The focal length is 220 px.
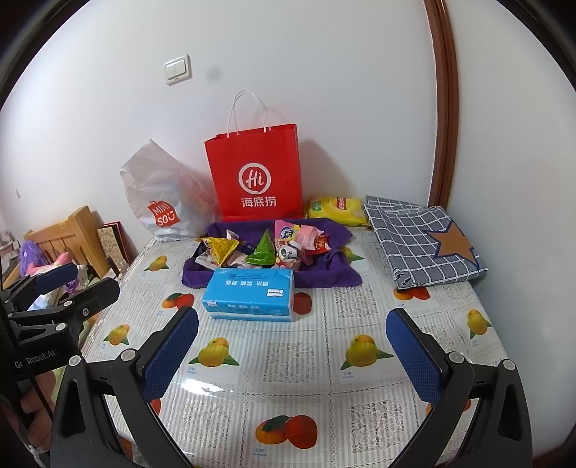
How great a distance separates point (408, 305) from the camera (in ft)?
1.202

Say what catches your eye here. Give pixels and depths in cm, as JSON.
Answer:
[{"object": "white plastic bag", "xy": [162, 201], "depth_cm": 51.3}, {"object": "red paper bag", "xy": [255, 176], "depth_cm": 52.5}, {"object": "purple cloth", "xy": [334, 275], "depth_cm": 41.8}, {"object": "yellow chip bag", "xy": [336, 208], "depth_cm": 59.9}, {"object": "blue tissue pack", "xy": [250, 293], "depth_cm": 35.6}, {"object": "folded checked cloth", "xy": [421, 237], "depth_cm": 50.5}]

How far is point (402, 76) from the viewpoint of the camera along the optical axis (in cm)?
43.9

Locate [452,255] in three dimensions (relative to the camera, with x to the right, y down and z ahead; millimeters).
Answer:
(379, 26, 426)

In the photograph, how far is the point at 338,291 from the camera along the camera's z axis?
1.377 feet

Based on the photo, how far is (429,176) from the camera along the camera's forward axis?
61.2cm

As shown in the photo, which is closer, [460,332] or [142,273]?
[460,332]

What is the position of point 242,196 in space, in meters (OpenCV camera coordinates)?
(-0.131, -0.128, 0.561)

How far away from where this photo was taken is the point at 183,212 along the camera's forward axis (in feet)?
1.797

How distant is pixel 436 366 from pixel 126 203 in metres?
1.002

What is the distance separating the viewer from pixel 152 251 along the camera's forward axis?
0.583 metres

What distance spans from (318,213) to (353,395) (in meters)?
0.449

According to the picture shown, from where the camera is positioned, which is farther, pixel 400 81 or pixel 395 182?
pixel 395 182

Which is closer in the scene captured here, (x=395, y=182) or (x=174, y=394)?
(x=174, y=394)

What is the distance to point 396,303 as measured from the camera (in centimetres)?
37.3

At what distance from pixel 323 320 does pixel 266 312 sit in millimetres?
100

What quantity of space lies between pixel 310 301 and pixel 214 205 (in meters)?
0.410

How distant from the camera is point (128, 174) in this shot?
1.378ft
